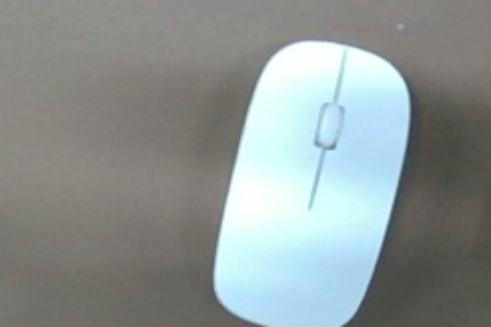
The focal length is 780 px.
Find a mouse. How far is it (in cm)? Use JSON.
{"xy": [317, 167], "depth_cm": 27.7}
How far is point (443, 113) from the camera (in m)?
0.291
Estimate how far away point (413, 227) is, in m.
0.303
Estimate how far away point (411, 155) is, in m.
0.296
